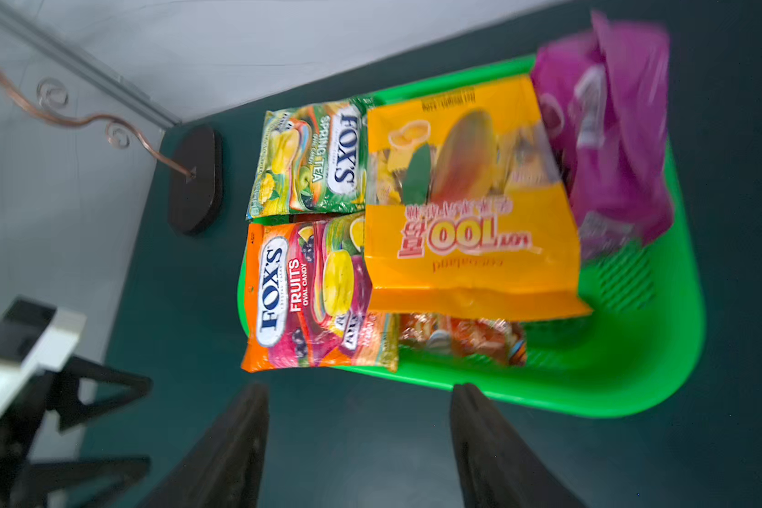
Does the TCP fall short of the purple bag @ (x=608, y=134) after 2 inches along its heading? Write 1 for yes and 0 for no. 1
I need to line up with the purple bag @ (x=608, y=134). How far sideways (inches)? right: 6.1 inches
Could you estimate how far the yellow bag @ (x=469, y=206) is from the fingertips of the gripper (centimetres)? around 15.0 centimetres
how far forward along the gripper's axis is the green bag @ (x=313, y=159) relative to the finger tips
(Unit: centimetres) around 24.3 centimetres
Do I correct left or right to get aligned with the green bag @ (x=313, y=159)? left
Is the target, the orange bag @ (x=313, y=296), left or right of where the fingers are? left
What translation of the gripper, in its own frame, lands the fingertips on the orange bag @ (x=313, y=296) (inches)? left: 1.4 inches, down: 3.5 inches, forward: 6.3 inches
